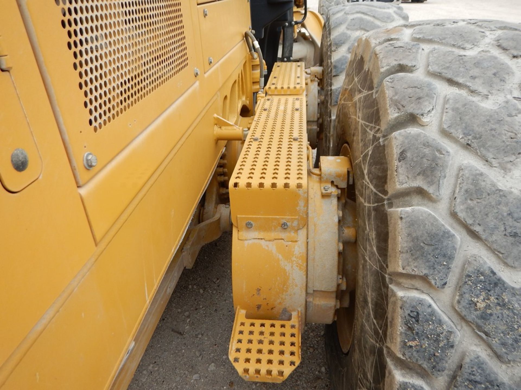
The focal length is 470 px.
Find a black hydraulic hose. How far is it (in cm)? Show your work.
Pixel: (259, 53)
Edge pixels: (249, 31), (263, 88)
Apparent size = √((263 − 249)² + (88 − 31)²) = 59 px
Actual size ≈ 35.0 cm
Distance = focal length × actual size ÷ apparent size = 470 × 35.0 ÷ 59 = 278.8 cm
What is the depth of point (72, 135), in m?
1.006
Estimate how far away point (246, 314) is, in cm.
151.0
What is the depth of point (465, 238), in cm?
110.7
